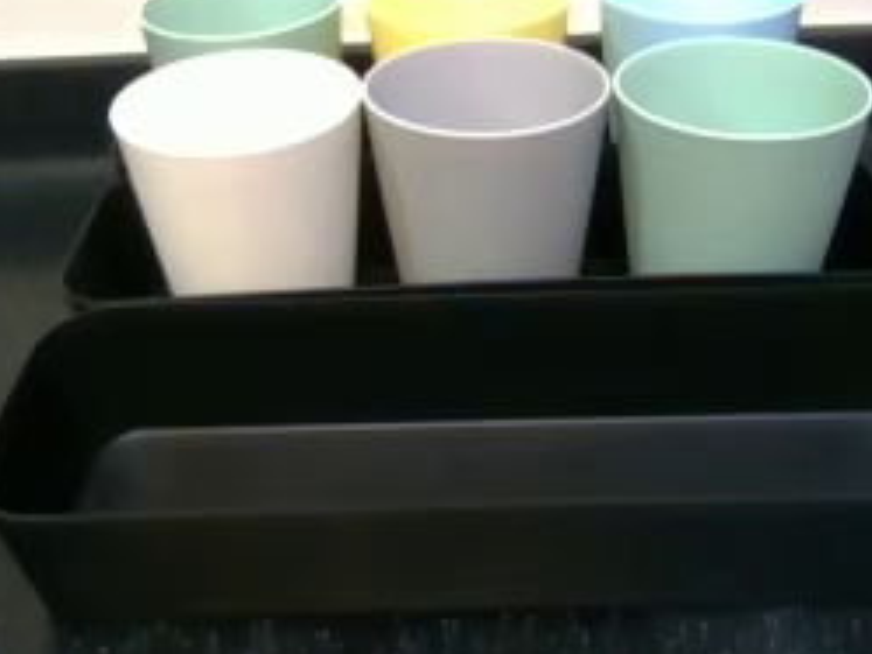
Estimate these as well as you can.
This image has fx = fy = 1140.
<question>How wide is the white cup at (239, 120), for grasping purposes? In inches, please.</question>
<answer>2.8</answer>
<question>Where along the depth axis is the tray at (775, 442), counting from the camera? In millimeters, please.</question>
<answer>347</answer>
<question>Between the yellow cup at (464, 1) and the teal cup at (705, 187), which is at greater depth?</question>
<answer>yellow cup</answer>
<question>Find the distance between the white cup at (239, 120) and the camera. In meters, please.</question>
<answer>0.391</answer>
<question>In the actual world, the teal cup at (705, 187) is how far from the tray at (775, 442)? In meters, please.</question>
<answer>0.082</answer>
